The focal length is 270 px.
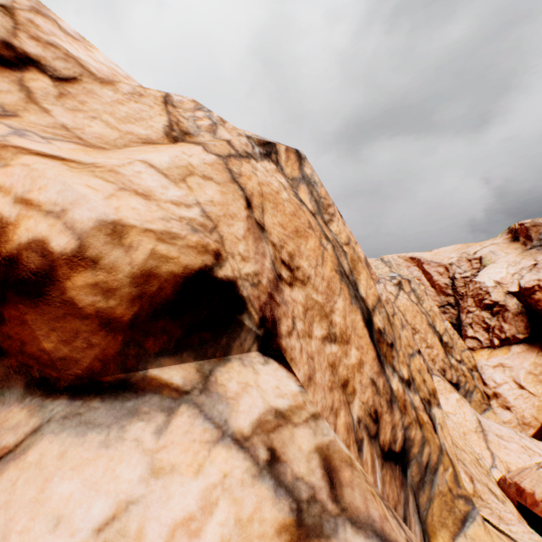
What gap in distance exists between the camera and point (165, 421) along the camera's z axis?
3053 mm

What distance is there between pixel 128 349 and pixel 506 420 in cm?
4026

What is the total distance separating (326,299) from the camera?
731cm

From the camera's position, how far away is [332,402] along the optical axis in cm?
575

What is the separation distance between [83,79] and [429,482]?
48.7ft

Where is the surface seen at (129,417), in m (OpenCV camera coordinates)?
(-1.58, 1.62, 3.01)

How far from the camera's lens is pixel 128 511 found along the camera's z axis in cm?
240

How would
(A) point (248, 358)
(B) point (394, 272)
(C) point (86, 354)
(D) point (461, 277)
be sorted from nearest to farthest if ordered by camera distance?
1. (C) point (86, 354)
2. (A) point (248, 358)
3. (B) point (394, 272)
4. (D) point (461, 277)

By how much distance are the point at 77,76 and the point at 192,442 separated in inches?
274

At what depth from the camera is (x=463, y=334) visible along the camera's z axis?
38094 millimetres

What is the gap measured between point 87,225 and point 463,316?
47371mm

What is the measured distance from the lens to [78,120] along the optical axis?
16.3ft

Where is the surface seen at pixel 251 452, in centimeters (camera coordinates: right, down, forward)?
(-22, 200, 298)

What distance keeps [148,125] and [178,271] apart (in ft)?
14.8

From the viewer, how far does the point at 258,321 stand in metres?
4.43

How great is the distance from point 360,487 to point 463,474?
1565cm

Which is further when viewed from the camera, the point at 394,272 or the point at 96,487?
the point at 394,272

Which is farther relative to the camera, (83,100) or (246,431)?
(83,100)

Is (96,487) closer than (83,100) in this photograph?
Yes

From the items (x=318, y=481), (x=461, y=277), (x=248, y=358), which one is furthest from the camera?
(x=461, y=277)

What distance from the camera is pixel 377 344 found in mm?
9039

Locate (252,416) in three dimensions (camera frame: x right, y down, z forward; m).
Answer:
(-0.22, 1.77, 3.31)

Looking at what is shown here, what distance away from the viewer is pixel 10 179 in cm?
313
